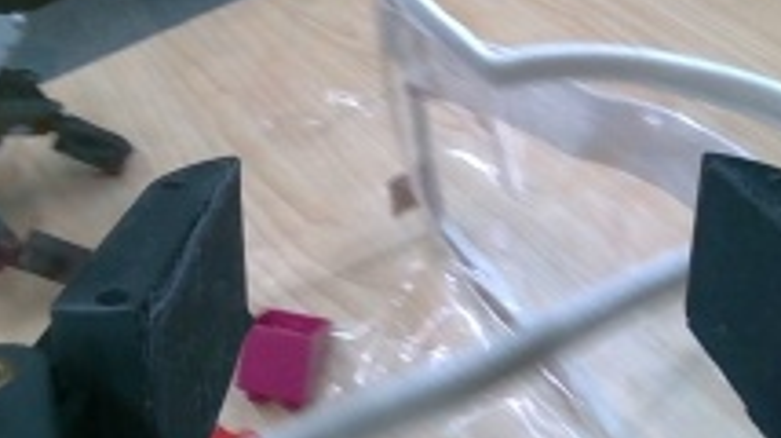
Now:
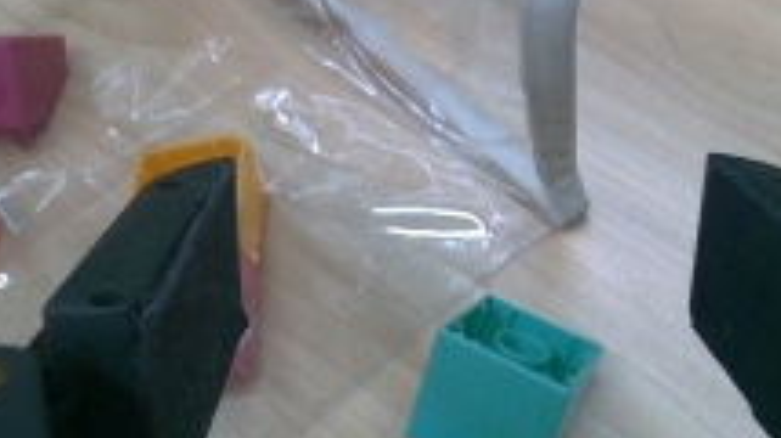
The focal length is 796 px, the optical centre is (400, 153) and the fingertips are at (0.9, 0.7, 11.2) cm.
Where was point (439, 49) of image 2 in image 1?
[640, 411]
